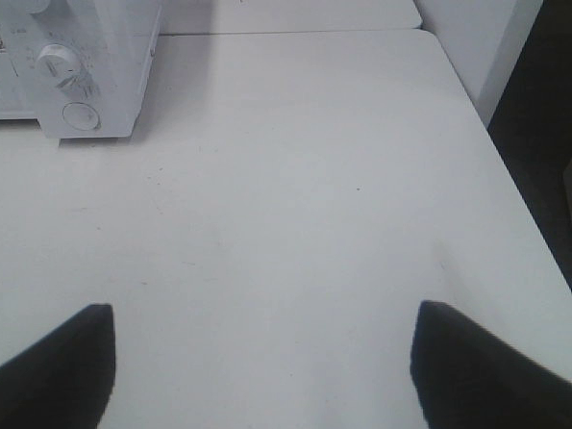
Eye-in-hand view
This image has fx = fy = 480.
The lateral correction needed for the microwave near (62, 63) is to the left.
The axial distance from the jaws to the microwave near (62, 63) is 358 millimeters.
